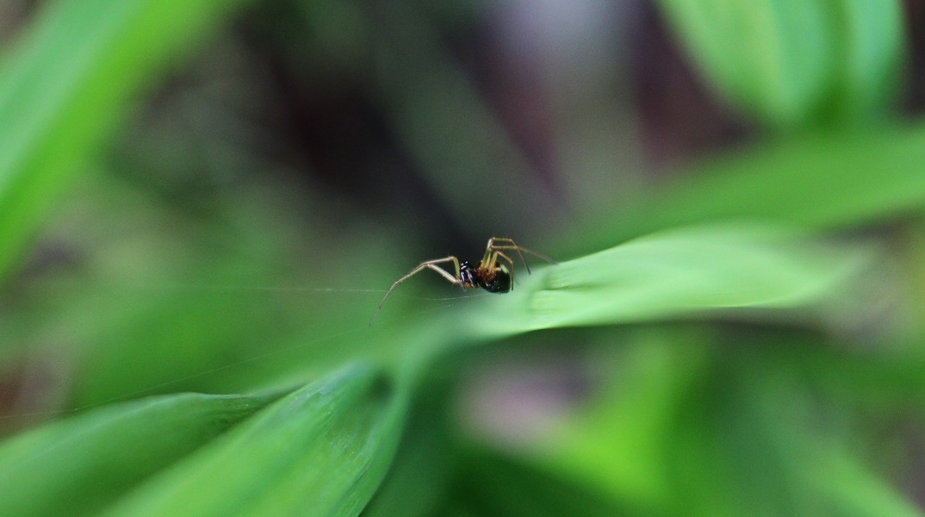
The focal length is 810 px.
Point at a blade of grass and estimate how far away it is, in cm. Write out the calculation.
Location: (682, 282)
Endpoints: (456, 315), (874, 256)
Size in pixels = sqrt((874 - 456)**2 + (315 - 256)**2) = 422 px
Physical size ~ 3.2 cm
Distance from the camera = focal length * physical size / size in pixels = 810 * 3.2 / 422 = 6.1 cm
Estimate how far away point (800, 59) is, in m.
0.083
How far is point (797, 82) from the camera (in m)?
0.086
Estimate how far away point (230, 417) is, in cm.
5.5
